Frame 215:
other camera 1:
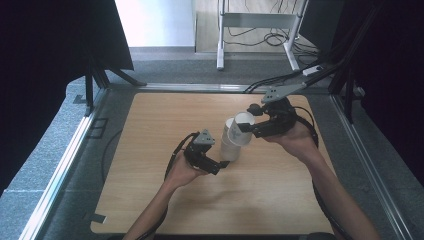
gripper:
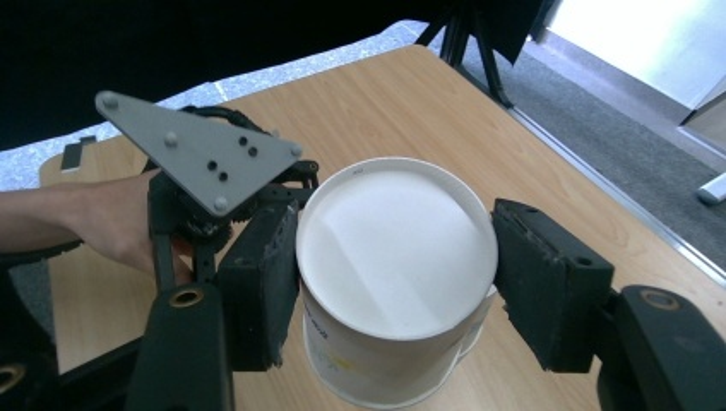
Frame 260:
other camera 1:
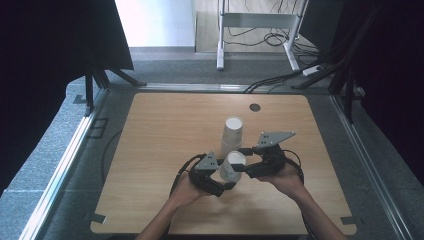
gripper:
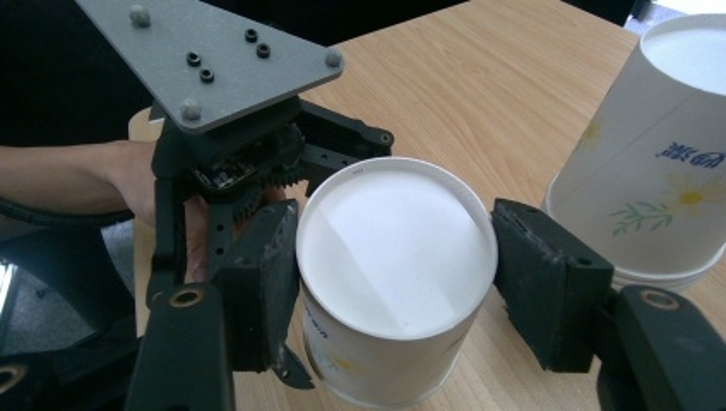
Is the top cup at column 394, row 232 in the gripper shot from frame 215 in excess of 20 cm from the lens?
nope
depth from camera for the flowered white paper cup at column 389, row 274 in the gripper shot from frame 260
approximately 9.3 cm
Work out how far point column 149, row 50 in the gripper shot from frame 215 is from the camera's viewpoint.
approximately 109.7 cm
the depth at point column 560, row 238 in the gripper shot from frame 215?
approximately 8.2 cm
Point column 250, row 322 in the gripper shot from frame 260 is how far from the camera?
approximately 7.4 cm
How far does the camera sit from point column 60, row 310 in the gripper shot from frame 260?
approximately 99.8 cm
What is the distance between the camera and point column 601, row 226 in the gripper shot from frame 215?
approximately 43.1 cm
